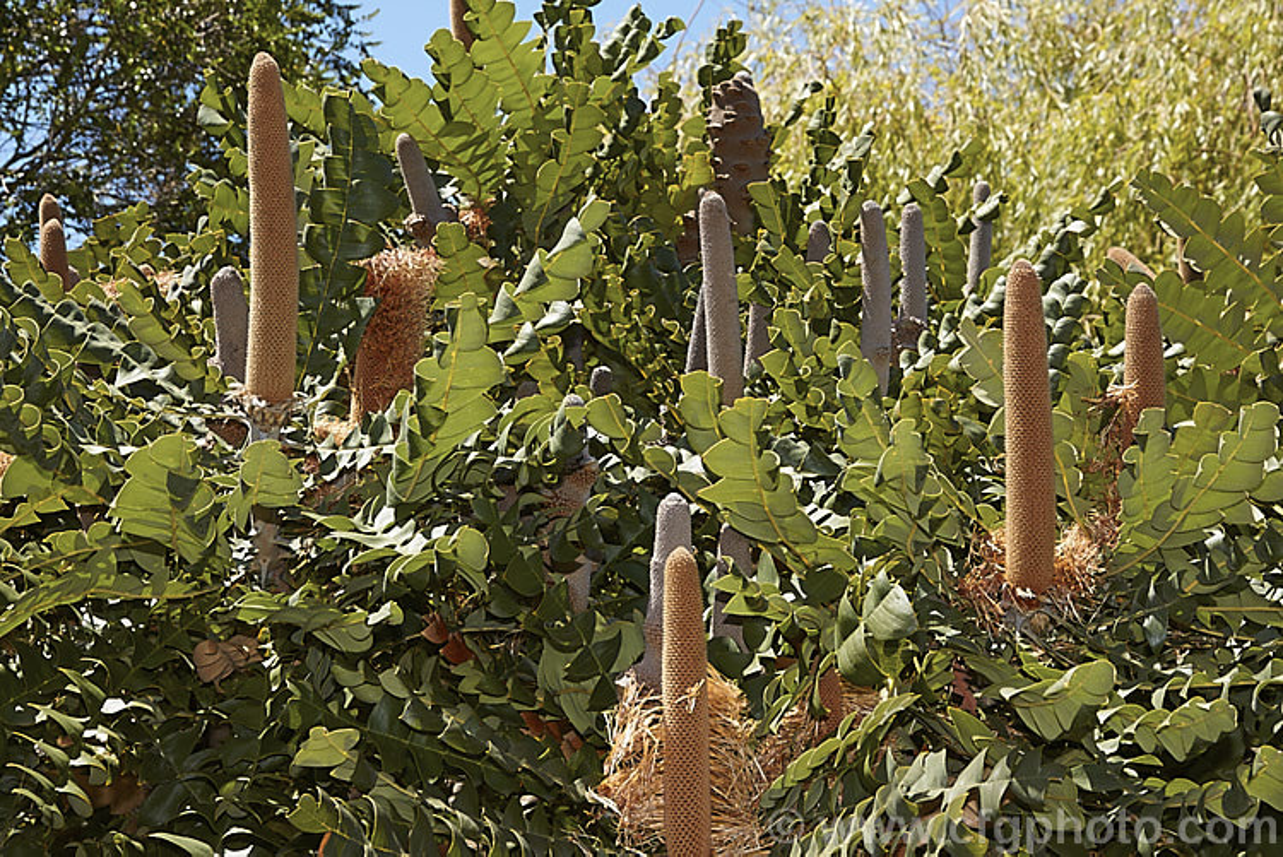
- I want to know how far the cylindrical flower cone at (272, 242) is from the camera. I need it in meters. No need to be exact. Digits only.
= 1.7
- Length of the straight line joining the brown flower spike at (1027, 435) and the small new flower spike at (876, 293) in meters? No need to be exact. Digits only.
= 0.4
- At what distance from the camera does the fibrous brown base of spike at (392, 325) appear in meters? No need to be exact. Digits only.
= 1.9
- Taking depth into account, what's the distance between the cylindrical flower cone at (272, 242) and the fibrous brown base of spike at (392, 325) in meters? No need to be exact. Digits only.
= 0.2
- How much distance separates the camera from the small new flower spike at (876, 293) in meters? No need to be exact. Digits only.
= 2.0
